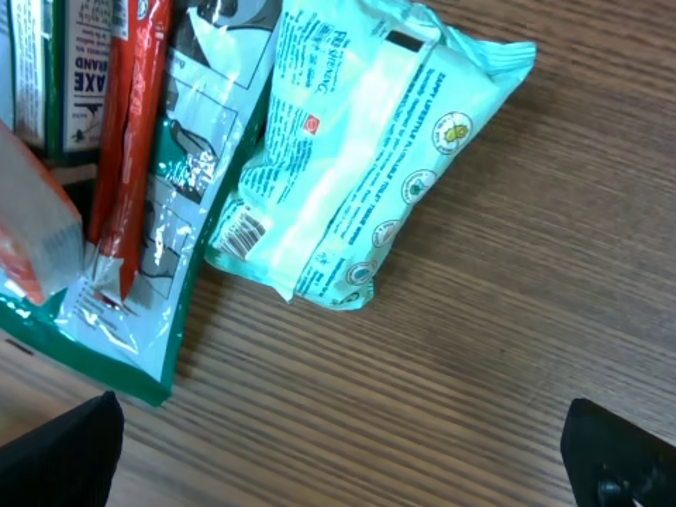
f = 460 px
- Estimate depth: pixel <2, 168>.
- Pixel <2, 168> has a depth from the camera of 15.1cm.
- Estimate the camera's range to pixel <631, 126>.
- Looking through the camera, pixel <631, 126> is about 15.3cm away.
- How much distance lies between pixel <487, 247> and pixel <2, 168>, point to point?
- In the real scene, pixel <487, 247> and pixel <2, 168> are separated by 17.4cm, point to point.
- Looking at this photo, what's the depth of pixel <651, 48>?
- The estimated depth of pixel <651, 48> from the camera is 14.5cm.
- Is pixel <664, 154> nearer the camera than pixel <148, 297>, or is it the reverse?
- When pixel <664, 154> and pixel <148, 297> are compared by distance to the camera, the closer is pixel <664, 154>.
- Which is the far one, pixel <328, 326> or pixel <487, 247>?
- Of pixel <328, 326> and pixel <487, 247>, the one sitting further away is pixel <328, 326>.
